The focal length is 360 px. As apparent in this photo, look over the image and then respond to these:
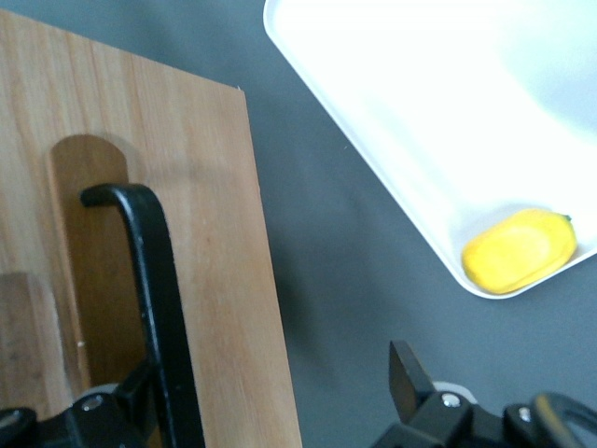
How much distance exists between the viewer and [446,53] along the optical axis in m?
0.310

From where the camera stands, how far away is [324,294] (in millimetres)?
408

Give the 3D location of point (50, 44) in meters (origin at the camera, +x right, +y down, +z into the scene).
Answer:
(-0.099, -0.071, 0.140)

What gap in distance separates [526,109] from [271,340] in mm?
263

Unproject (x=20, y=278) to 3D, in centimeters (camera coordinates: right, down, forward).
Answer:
(-9.9, 1.9, 12.4)

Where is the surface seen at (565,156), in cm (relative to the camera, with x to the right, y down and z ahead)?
(20.2, -5.3, 27.4)

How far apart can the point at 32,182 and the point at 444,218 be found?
30.1cm

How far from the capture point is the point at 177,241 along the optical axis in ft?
0.561

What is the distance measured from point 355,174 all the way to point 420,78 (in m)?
0.106

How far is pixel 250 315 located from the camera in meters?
0.199

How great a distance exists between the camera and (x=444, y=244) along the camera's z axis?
32.9cm

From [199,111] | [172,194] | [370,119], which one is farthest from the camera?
[370,119]

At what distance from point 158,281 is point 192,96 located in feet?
0.373

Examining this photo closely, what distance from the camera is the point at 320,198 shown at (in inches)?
15.61

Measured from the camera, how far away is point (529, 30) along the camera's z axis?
27.7cm

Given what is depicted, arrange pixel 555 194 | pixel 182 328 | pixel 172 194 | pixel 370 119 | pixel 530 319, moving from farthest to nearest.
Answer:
pixel 370 119
pixel 530 319
pixel 555 194
pixel 172 194
pixel 182 328

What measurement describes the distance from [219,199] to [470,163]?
0.226 metres

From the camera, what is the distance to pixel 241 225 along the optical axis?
204mm

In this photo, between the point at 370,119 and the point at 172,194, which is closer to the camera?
the point at 172,194

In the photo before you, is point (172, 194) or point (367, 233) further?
point (367, 233)

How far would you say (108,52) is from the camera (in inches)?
6.22

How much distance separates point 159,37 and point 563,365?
0.601 metres

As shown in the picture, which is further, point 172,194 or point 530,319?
point 530,319
